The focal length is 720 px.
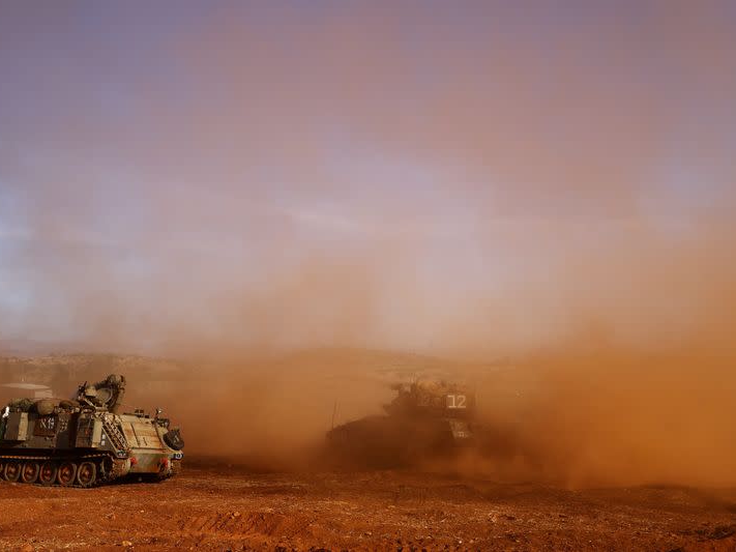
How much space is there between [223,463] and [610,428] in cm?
1607

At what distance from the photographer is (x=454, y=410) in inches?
1227

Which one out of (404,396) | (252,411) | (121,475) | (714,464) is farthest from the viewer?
(252,411)

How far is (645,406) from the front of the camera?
3074cm

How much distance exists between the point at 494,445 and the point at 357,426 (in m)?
6.56

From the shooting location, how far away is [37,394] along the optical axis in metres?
71.2

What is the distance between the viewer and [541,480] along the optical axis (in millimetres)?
25207

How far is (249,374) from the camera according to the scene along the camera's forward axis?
2473 inches

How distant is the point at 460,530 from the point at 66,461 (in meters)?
13.5

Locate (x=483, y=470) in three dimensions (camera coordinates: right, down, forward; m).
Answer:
(4.52, 7.60, 28.22)

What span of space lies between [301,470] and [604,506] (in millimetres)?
12377

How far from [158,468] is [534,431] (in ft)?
54.7

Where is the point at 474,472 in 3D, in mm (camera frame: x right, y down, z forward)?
(4068, 7522, 27611)

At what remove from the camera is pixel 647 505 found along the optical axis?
1929 centimetres

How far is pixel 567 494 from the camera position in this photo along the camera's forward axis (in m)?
21.0

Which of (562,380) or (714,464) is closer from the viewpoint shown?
(714,464)

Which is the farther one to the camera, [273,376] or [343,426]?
[273,376]

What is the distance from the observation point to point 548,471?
89.2 ft

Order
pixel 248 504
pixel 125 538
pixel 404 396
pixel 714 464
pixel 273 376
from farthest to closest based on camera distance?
pixel 273 376 → pixel 404 396 → pixel 714 464 → pixel 248 504 → pixel 125 538

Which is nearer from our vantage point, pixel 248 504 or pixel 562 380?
pixel 248 504

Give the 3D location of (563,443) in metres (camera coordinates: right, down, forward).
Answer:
(8.00, 6.87, 29.66)

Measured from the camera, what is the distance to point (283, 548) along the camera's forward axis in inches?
475

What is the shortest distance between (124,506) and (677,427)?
73.8 feet
